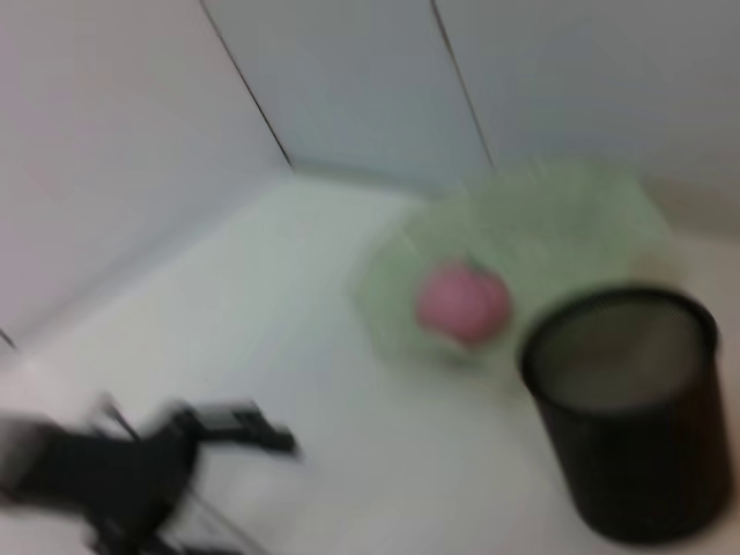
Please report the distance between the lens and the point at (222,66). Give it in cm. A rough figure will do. 87
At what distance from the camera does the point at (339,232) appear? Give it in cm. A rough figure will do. 74
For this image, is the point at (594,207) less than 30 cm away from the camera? No.
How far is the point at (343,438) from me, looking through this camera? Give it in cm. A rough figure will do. 48
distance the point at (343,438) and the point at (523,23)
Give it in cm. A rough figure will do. 31
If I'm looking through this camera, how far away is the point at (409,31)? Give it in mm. 589
